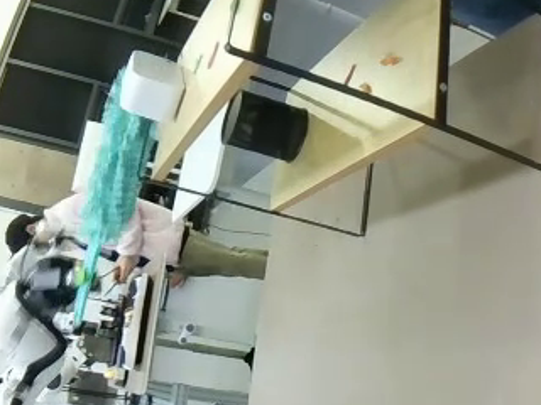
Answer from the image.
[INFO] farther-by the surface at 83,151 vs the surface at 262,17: 490.0 centimetres
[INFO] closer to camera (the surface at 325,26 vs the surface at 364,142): the surface at 364,142
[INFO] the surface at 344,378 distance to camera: 88.8 centimetres
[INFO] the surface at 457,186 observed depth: 74.2 centimetres
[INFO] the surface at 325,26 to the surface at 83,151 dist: 338.6 centimetres
